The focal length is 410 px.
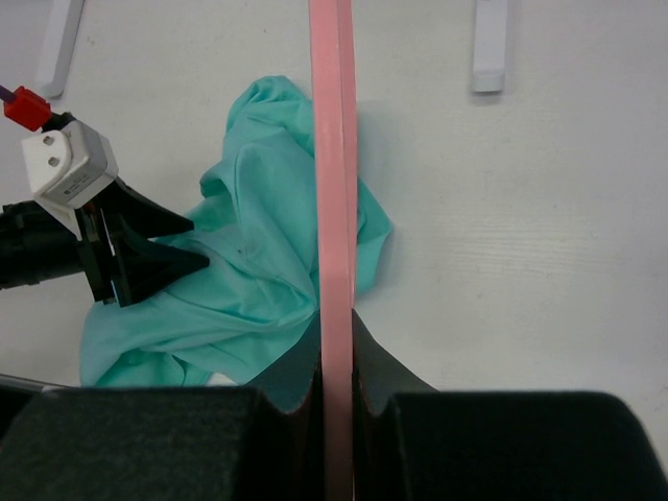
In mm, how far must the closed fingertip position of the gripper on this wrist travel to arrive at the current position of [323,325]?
60

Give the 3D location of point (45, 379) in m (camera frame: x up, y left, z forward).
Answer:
(-0.151, 0.366, 0.500)

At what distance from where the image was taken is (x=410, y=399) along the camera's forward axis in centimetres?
3.9

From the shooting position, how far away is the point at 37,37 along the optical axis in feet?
1.960

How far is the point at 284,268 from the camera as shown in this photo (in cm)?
33.9

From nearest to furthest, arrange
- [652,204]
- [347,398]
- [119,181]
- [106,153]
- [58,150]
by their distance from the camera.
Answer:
[347,398]
[58,150]
[106,153]
[119,181]
[652,204]

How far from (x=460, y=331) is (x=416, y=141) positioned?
0.632 ft

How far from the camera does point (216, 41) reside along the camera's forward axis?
0.506 metres

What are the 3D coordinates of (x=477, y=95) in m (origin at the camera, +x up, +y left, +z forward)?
(0.161, -0.135, 0.406)

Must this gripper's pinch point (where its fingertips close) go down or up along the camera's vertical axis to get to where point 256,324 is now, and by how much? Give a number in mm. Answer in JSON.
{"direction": "down", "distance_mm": 42}

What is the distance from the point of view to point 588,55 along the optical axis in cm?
38.2

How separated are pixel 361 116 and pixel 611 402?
43.5cm

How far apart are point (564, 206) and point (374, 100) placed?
0.710 feet

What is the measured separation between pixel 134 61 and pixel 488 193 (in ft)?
1.592

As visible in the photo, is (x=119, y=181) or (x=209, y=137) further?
(x=209, y=137)

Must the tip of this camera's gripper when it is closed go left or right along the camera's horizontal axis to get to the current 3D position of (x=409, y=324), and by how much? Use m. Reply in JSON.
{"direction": "right", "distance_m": 0.066}

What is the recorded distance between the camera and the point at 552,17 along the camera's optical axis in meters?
0.397

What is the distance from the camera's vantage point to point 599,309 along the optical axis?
34.9cm

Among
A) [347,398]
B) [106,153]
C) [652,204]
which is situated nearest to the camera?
[347,398]

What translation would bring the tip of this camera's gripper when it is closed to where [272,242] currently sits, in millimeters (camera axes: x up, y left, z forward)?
(29, 54, 182)

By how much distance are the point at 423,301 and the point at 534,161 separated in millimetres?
168

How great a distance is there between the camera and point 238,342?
0.404 m

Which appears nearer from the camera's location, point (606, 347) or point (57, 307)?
point (606, 347)

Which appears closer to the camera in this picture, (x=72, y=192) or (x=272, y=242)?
(x=72, y=192)

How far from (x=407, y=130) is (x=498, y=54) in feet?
0.356

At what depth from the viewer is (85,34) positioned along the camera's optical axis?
0.571 m

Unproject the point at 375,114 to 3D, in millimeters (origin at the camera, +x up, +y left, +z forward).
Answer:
(151, -35, 433)
